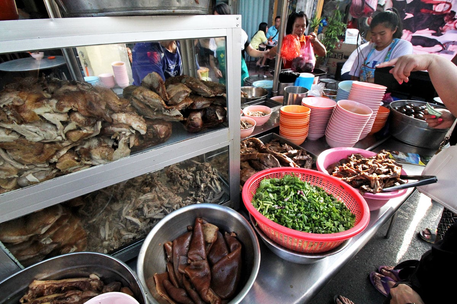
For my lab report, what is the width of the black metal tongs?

About 4.0 centimetres.

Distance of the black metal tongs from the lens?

It's roughly 80.8 centimetres from the lens.

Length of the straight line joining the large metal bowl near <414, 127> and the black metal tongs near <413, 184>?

Estimated: 48.2 centimetres.

